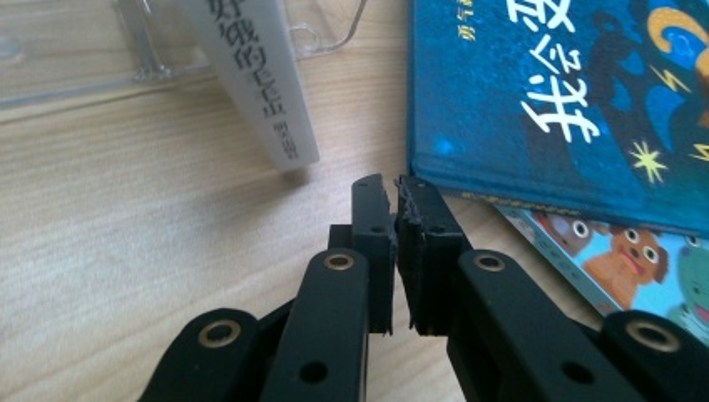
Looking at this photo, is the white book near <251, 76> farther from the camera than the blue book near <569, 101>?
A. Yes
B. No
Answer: B
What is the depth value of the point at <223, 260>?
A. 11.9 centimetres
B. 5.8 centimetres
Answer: A
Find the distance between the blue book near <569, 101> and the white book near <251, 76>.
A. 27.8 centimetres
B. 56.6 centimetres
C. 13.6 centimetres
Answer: C
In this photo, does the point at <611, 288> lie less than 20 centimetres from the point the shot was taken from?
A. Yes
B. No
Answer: A
